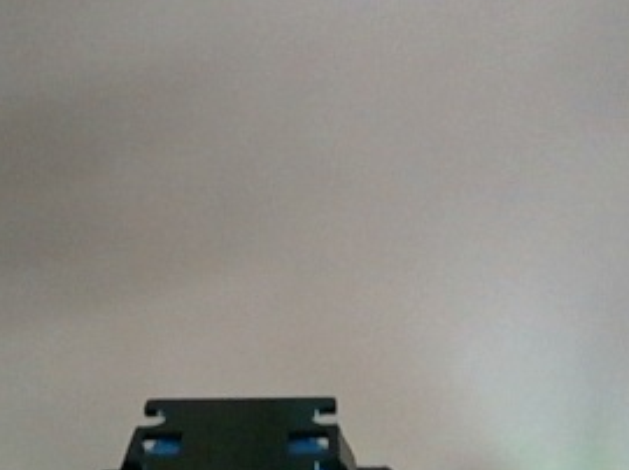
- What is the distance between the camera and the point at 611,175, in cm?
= 49.0
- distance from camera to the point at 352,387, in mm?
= 548
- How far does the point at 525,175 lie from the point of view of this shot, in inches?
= 18.9
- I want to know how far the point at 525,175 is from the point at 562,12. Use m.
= 0.091
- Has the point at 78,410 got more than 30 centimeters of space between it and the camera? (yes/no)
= yes
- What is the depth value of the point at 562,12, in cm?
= 43.0
